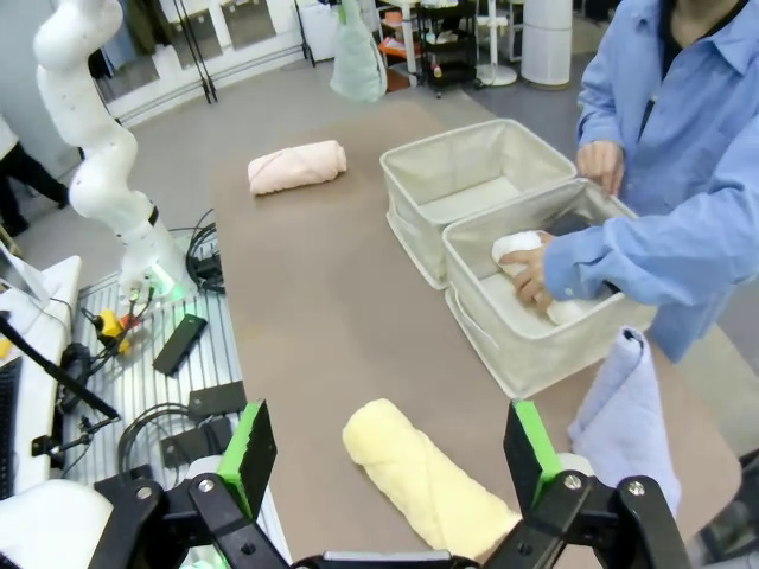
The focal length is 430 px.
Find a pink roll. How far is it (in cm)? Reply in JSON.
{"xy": [317, 162], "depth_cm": 88.1}
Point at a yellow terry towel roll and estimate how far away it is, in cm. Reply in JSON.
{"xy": [457, 516], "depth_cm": 40.1}
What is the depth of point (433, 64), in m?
2.856
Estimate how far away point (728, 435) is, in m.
1.195
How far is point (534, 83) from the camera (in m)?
2.976
